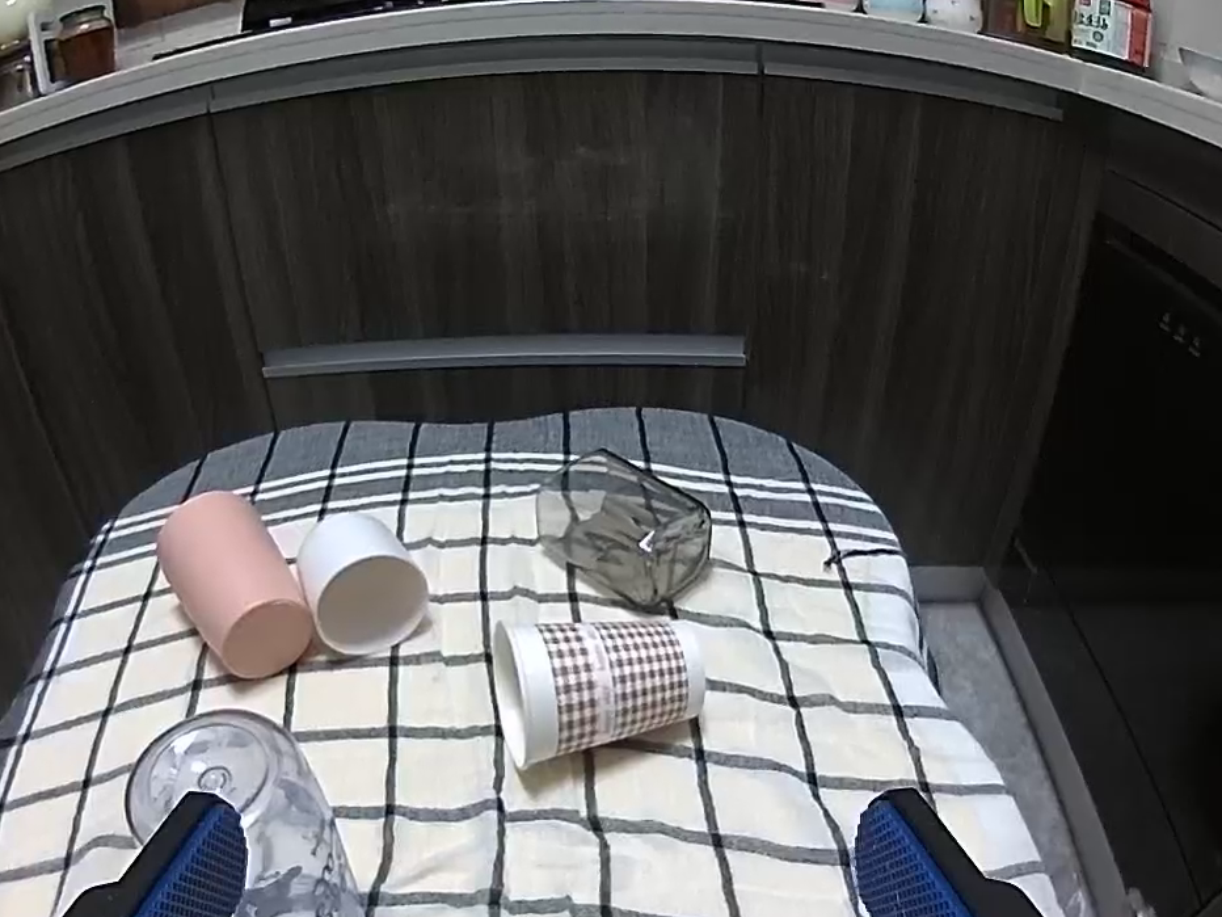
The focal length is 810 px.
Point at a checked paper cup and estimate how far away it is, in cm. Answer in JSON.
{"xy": [602, 689], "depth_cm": 36.9}
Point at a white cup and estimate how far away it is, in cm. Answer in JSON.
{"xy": [362, 584], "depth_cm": 43.8}
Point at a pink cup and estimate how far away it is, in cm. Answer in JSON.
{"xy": [231, 581], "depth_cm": 42.9}
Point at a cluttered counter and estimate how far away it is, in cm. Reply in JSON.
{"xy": [539, 30], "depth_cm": 65.9}
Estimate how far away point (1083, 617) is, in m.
0.806
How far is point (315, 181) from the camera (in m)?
0.789
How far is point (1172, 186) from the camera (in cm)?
53.4
